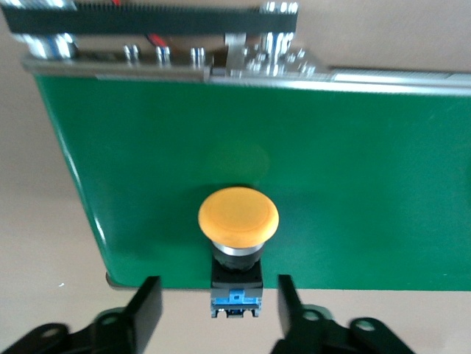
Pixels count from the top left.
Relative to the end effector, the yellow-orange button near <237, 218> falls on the right.
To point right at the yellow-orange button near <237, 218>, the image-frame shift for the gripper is up.
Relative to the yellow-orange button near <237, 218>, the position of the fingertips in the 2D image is lower.
